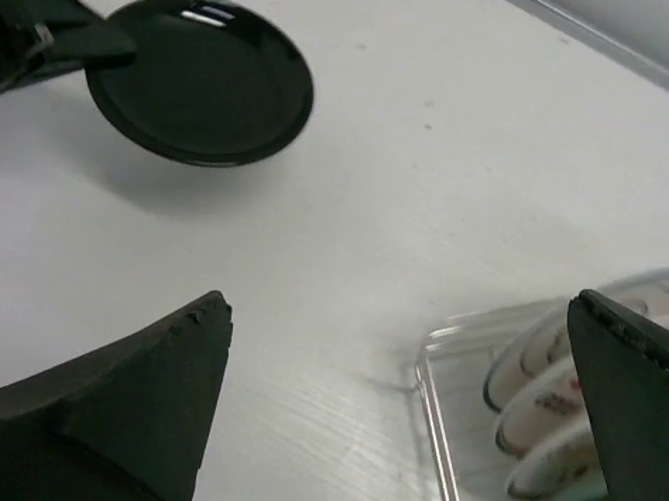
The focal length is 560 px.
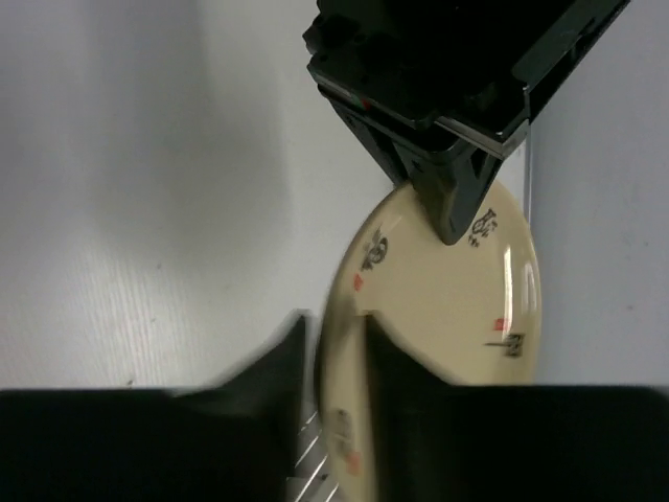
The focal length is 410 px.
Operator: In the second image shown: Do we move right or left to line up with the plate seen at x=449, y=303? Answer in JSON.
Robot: {"value": "right"}
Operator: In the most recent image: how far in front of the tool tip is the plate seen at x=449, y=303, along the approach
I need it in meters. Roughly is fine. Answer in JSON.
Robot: {"value_m": 0.03}
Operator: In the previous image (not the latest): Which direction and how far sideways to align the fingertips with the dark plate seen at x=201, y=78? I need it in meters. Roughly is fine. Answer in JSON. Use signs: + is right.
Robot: {"right_m": -0.14}
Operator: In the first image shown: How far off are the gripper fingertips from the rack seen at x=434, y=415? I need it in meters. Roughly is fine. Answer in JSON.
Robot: {"value_m": 0.31}
